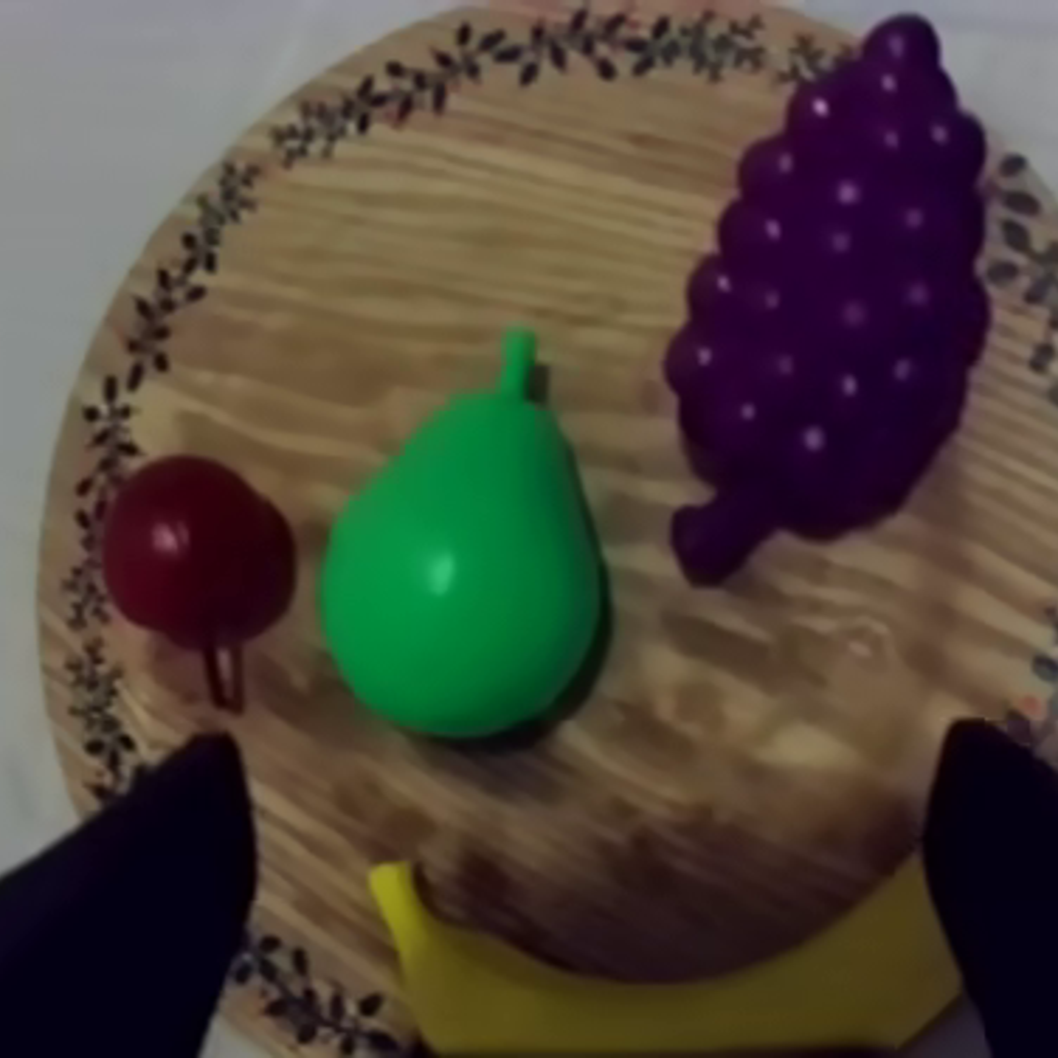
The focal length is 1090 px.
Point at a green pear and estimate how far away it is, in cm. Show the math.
Location: (462, 564)
Edges: (411, 434), (509, 730)
Span in pixels = √((509 - 411)² + (730 - 434)²) = 312 px
Real span ≈ 7.3 cm
Distance from the camera = focal length × real span / span in pixels = 1090 × 7.3 / 312 = 25.5 cm
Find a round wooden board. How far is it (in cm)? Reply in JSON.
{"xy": [341, 251], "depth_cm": 32.7}
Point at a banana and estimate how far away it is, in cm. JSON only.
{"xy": [676, 997], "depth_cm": 22.4}
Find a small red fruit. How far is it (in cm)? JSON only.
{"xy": [195, 550], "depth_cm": 27.5}
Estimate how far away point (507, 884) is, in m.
0.278
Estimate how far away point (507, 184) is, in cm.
31.4
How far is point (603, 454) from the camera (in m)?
0.293
